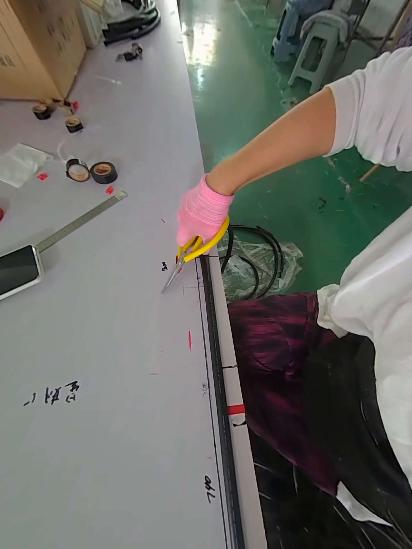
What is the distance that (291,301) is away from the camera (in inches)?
17.26

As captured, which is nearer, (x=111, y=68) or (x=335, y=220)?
(x=111, y=68)

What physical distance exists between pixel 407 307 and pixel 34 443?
545 mm

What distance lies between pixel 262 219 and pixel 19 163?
1335 millimetres

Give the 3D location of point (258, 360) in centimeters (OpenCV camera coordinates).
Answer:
(10.3, 16.8, 37.9)

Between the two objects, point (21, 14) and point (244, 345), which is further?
point (21, 14)

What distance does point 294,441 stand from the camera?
33.9 centimetres

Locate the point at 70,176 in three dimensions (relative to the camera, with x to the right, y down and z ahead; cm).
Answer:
(-29.5, -21.4, 42.1)

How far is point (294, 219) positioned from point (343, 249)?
431mm

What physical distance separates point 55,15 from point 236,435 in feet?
3.540

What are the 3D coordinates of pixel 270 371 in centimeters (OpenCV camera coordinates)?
(13.2, 19.9, 39.8)

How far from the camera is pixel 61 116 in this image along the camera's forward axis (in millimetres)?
532

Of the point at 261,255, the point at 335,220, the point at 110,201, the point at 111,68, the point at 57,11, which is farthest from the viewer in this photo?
the point at 335,220

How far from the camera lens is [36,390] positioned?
262mm

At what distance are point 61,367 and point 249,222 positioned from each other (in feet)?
4.592

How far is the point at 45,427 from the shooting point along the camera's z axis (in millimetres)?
323

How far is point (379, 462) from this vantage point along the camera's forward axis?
0.808 feet

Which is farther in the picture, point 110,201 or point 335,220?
point 335,220

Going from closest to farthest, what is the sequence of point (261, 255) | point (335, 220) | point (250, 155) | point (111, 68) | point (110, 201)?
point (250, 155)
point (110, 201)
point (111, 68)
point (261, 255)
point (335, 220)

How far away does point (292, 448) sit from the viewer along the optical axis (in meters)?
0.340

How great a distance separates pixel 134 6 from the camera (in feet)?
3.442

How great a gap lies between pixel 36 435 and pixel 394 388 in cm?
50.6

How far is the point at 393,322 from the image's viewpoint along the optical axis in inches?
8.67
